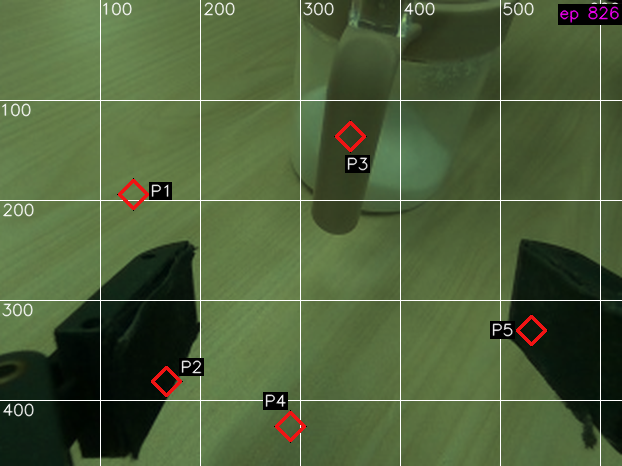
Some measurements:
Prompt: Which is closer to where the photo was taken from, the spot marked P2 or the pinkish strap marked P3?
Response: spot marked P2

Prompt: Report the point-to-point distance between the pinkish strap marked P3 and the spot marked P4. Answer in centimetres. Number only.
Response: 9.1

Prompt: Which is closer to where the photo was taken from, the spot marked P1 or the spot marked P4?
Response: spot marked P4

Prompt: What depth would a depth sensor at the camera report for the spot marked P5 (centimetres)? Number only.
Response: 8.6

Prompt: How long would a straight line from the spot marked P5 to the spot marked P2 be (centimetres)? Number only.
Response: 7.4

